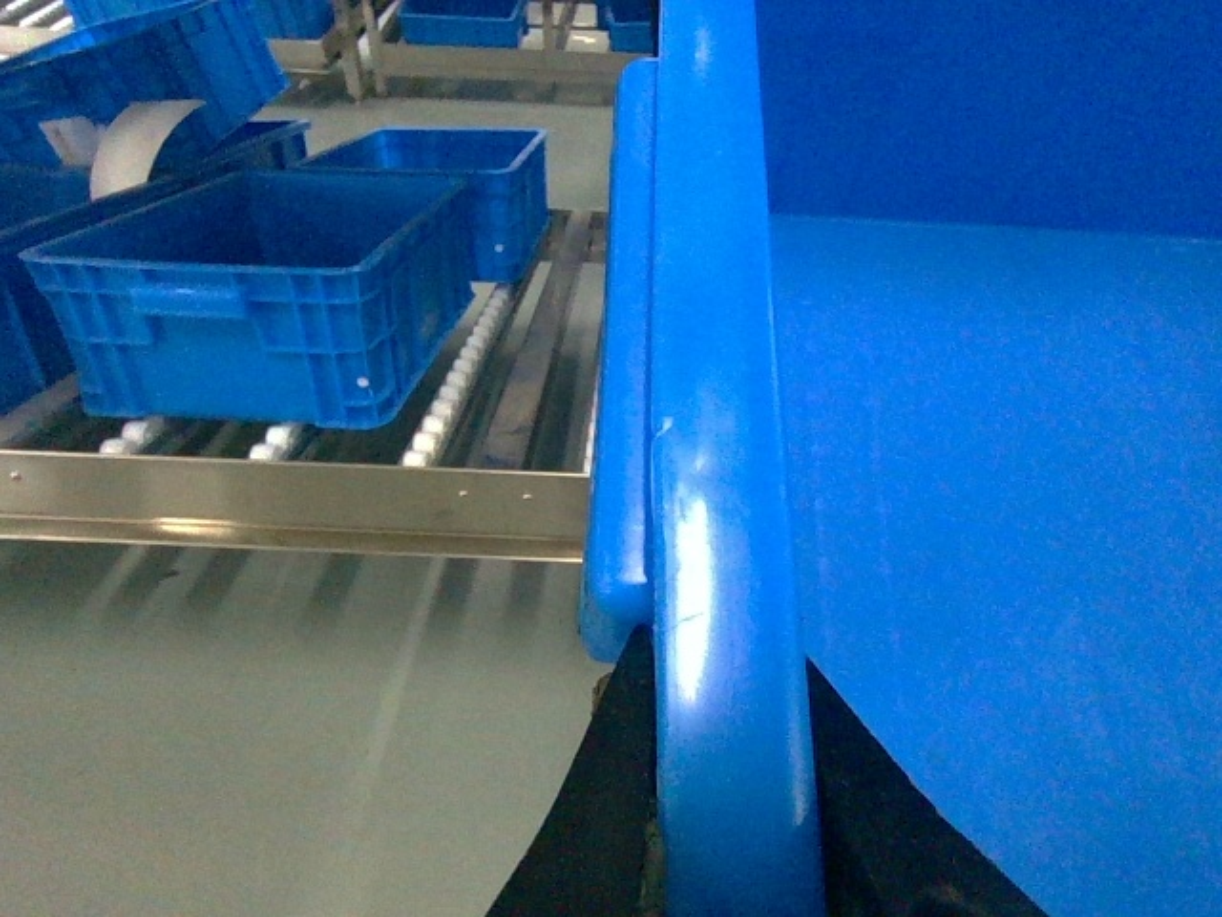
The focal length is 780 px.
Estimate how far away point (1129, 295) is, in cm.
30.6
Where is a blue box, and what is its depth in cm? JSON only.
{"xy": [188, 48], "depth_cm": 113.4}
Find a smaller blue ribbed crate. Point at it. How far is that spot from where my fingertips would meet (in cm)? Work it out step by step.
Where the fingertips would meet: at (697, 649), depth ≈ 10.0 cm
Smaller blue ribbed crate: at (308, 314), depth ≈ 73.9 cm
Ahead = object depth - fingertip depth = 73.9 - 10.0 = 63.9 cm
Right of the fingertips ≈ -31.5 cm
Down from the fingertips ≈ -17.5 cm
Distance = sqrt(ahead^2 + right^2 + down^2) = sqrt(63.9^2 + (-31.5)^2 + (-17.5)^2) = 73.4 cm
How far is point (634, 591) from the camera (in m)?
0.083
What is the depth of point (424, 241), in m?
0.890
